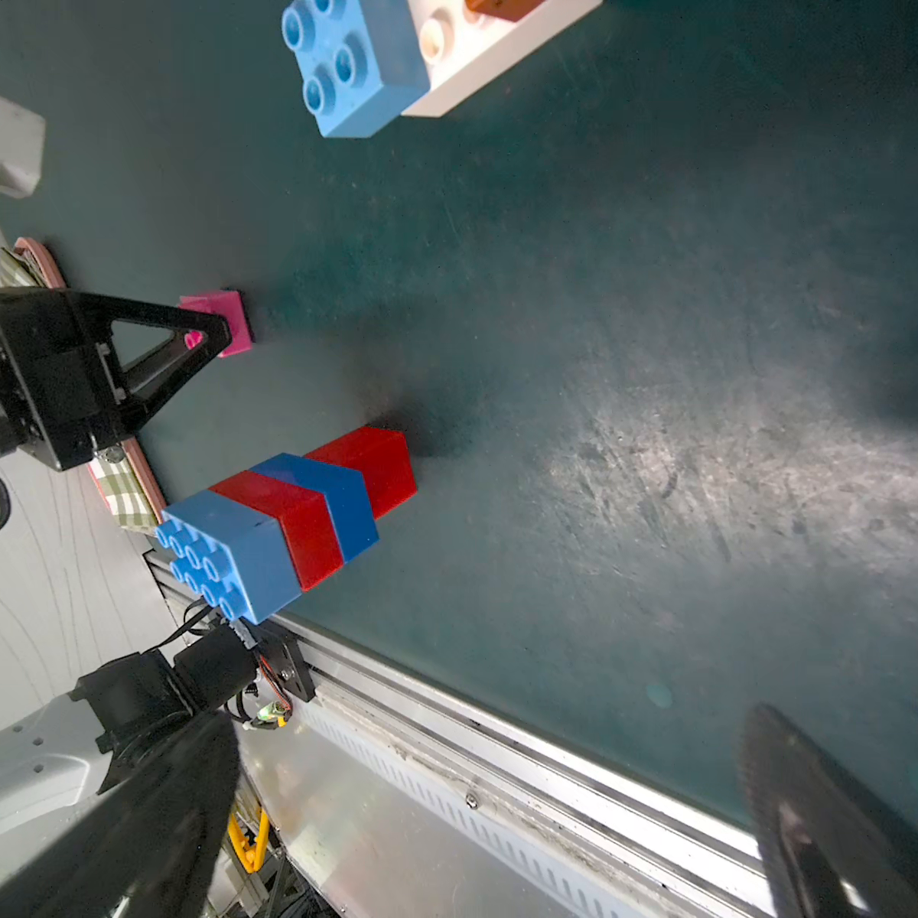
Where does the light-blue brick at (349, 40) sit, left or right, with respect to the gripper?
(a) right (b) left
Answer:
b
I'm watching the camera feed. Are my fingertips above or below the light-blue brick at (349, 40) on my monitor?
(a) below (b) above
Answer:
a
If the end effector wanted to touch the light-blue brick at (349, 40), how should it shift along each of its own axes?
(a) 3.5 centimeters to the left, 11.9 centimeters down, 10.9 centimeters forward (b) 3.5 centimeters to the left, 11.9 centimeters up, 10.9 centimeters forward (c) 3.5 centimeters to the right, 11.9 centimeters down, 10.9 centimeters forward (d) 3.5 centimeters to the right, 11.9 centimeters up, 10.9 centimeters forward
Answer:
b
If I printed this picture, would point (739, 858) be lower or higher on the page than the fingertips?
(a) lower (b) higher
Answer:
a
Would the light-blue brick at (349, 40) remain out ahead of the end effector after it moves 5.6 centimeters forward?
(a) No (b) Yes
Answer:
b
